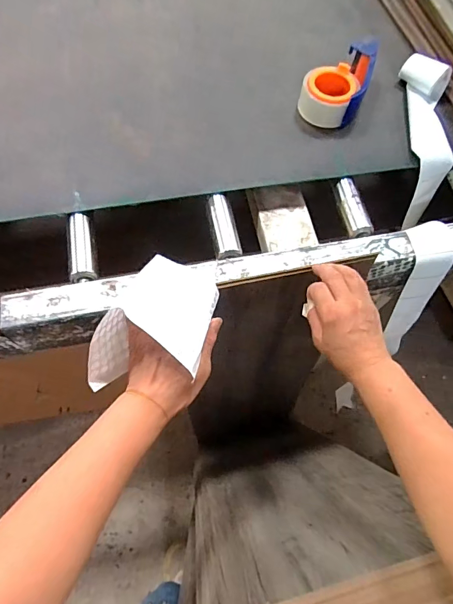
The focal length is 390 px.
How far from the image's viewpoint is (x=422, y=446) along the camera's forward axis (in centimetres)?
34.2

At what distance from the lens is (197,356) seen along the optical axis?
1.301ft

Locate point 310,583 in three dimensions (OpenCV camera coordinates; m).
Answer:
(0.084, 0.283, 0.393)

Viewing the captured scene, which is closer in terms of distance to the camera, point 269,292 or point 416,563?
point 416,563

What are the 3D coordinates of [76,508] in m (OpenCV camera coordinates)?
(-0.114, 0.157, 0.298)

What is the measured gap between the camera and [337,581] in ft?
1.260

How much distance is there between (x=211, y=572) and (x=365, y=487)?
0.259 m

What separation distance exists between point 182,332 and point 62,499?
174 mm

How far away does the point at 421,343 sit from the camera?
1351mm

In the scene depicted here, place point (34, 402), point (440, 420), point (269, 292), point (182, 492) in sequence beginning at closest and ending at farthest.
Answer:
point (440, 420) → point (269, 292) → point (182, 492) → point (34, 402)

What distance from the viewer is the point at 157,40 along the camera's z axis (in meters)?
0.692

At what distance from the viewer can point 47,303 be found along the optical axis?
1.630 ft

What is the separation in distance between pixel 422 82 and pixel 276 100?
253 millimetres

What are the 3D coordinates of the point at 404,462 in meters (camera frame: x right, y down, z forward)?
(0.160, 0.143, 0.350)

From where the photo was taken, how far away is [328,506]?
56.3cm

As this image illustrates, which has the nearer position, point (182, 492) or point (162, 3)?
point (162, 3)

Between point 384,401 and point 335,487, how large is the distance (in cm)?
31.8

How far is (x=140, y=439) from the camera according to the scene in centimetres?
36.0

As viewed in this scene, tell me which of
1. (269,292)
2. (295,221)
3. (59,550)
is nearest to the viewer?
(59,550)

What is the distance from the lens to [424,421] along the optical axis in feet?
1.163

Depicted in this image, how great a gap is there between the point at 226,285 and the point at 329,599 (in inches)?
13.26

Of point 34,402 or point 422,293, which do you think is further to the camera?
point 34,402

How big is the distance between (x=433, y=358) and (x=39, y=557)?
1361mm
